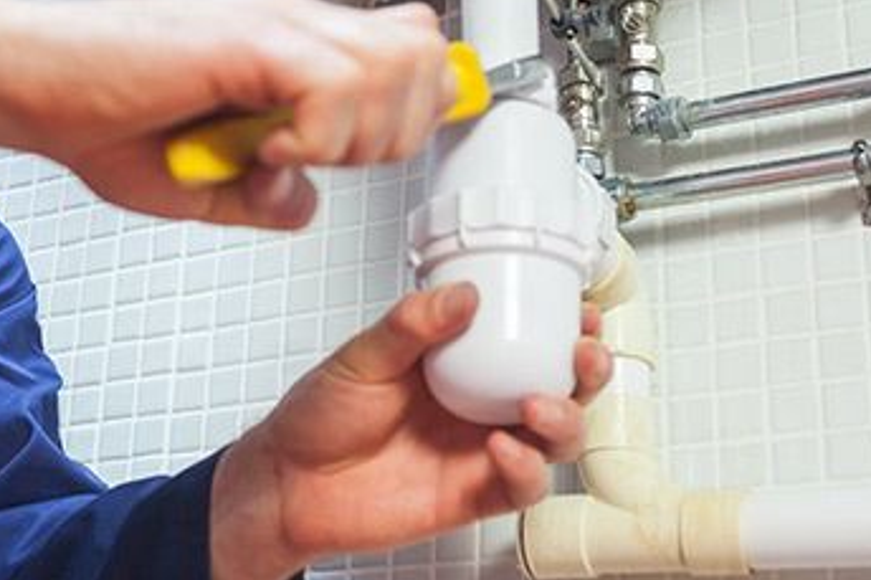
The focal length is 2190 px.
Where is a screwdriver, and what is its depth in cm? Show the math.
Location: (246, 132)
Edges: (165, 158), (545, 67)
Size in pixels = √((545 - 165)² + (158 - 67)²) = 391 px
Actual size ≈ 14.5 cm
Distance = focal length × actual size / size in pixels = 2190 × 14.5 / 391 = 81.2 cm
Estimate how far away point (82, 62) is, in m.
0.809
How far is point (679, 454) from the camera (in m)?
1.225
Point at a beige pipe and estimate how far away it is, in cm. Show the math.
Location: (629, 474)
Edges: (619, 239), (634, 571)
Size in pixels = √((634 - 619)² + (571 - 239)²) = 332 px
Actual size ≈ 17.7 cm
Distance = focal length × actual size / size in pixels = 2190 × 17.7 / 332 = 116.8 cm
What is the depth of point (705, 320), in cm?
124.7
